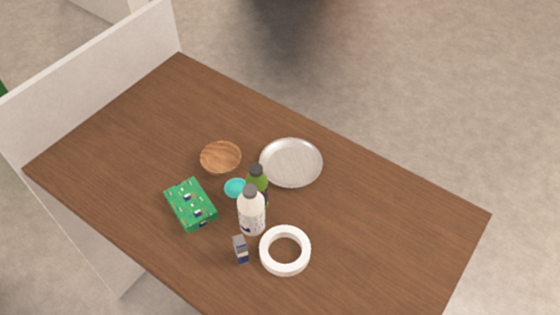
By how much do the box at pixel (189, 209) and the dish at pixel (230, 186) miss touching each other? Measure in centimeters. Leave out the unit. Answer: 4.4
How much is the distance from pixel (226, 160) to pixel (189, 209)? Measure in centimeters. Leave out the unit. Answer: 17.9
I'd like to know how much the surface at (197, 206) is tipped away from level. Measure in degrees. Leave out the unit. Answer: 0
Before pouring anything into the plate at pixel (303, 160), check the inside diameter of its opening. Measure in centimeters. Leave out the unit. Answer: 15.3
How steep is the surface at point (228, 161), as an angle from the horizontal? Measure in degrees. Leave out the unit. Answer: 0
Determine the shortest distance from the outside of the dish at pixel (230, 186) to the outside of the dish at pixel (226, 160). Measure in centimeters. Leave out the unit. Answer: 1.3
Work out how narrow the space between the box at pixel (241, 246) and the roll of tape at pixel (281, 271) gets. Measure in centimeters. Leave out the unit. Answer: 2.6
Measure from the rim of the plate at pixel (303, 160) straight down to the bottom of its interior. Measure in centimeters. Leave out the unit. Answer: 1.3
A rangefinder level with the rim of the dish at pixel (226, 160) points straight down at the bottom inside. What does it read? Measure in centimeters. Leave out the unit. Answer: 3.4
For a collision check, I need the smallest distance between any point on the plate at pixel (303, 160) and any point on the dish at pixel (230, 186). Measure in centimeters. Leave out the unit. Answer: 4.3
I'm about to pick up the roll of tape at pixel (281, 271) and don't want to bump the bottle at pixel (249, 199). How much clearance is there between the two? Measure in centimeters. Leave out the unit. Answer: 1.6
